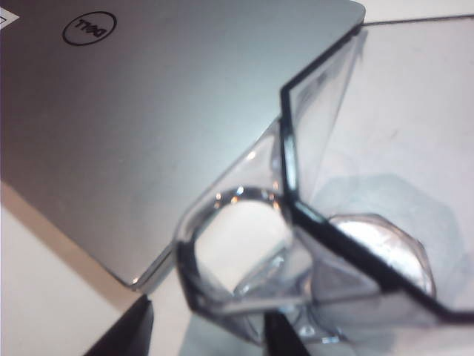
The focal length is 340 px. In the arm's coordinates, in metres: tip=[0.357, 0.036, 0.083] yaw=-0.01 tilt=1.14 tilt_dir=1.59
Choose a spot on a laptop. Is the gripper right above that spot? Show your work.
Laptop: at (132, 101)
Going straight down, the gripper lands at: (229, 341)
Error right in the picture ≈ -0.061 m
Error up in the picture ≈ 0.124 m
Picture right, in the arm's axes = (cos(yaw), sin(yaw)) = (cos(-0.01), sin(-0.01)) = (1.000, -0.010)
Picture up, in the arm's axes = (-sin(yaw), cos(yaw)) = (0.010, 1.000)
Move = error right × picture right + error up × picture up = -0.061 × (1.000, -0.010) + 0.124 × (0.010, 1.000) = (-0.060, 0.125) m
Goal = tip + move = (0.357, 0.036) + (-0.060, 0.125) = (0.297, 0.161) m
Distance to move = √((-0.060)² + 0.125²) = 0.139 m
Lined up (within 0.02 m)? 0.139 ≥ 0.02, so no
